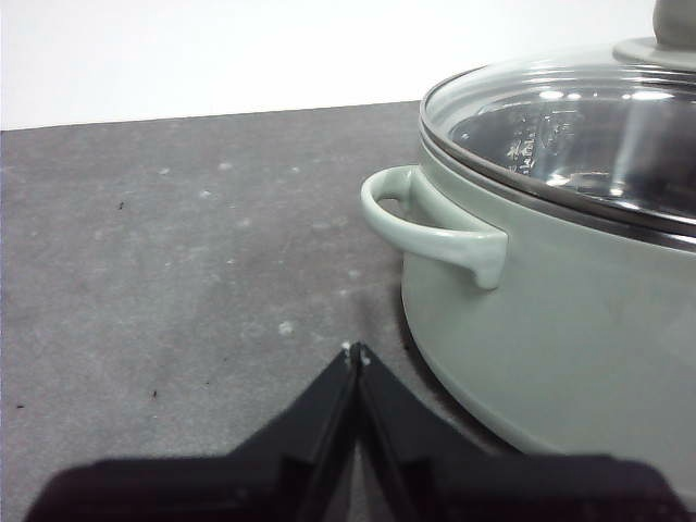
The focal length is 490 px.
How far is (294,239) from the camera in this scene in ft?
1.348

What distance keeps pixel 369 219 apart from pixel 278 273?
0.618ft

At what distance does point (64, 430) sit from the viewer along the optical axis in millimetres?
255

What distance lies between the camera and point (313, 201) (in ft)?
1.541

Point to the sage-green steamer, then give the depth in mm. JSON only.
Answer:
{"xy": [564, 325], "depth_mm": 176}

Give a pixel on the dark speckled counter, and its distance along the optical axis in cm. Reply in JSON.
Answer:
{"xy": [163, 272], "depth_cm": 37.3}

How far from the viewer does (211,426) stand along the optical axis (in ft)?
0.835

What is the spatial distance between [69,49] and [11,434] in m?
0.552

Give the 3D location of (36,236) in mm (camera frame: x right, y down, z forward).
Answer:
(-271, -21, 420)

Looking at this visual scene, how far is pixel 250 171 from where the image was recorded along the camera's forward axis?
1.751 ft

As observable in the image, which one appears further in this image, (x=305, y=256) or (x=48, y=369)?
(x=305, y=256)

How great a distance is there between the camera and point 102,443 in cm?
24.8

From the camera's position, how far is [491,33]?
0.721m

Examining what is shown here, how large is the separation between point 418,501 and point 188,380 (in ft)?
0.801

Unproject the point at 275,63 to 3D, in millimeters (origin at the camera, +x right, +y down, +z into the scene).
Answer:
(-112, -275, 686)

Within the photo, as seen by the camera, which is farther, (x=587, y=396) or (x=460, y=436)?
(x=587, y=396)

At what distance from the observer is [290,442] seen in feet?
0.272

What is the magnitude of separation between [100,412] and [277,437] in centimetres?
22.3

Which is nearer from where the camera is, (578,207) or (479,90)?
(578,207)
